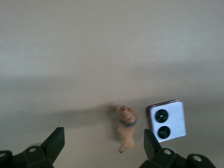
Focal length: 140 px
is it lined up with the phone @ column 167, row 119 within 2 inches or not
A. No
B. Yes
A

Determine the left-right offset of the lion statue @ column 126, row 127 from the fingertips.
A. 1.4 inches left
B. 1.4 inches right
B

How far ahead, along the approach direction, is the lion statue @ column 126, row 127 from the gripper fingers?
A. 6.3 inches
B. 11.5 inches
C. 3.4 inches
C

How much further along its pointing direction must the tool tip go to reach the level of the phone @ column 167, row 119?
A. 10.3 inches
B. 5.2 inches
B

